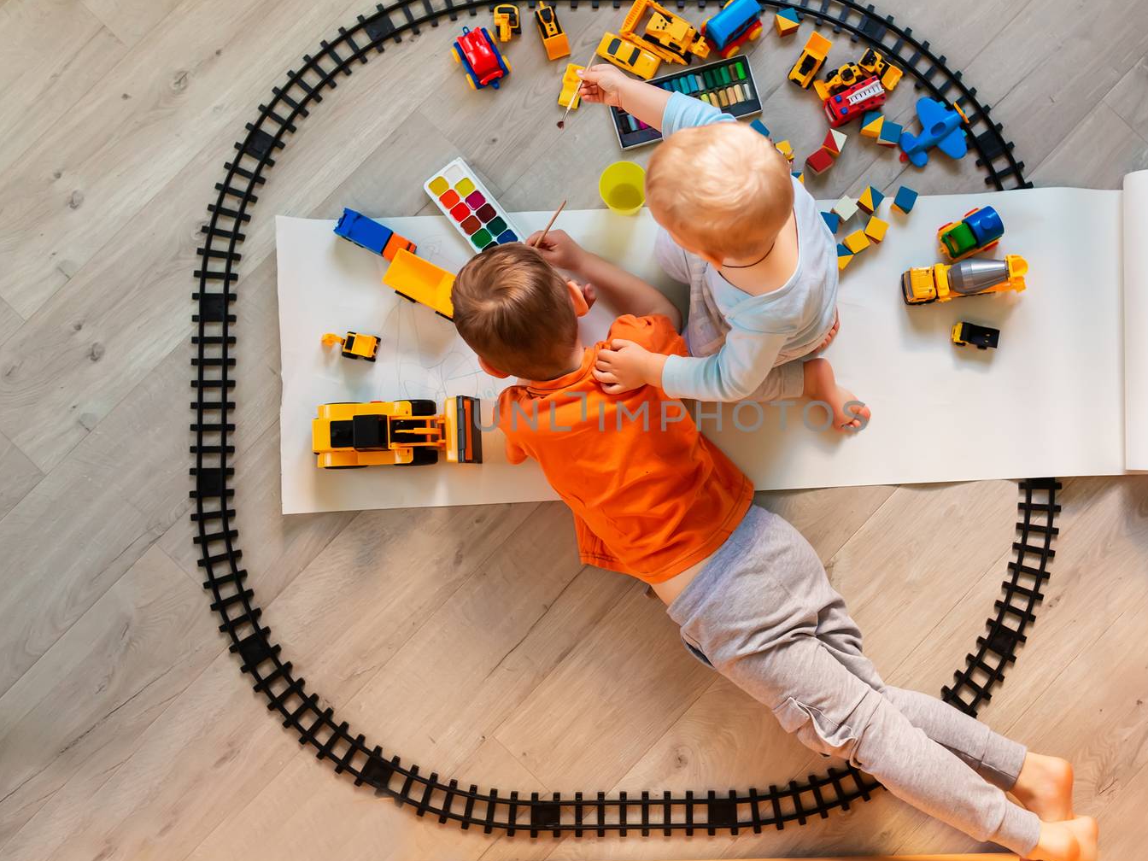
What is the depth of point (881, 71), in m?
1.102
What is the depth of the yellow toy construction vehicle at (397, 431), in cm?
104.7
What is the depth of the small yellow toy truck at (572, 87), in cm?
110.4
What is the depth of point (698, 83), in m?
1.100
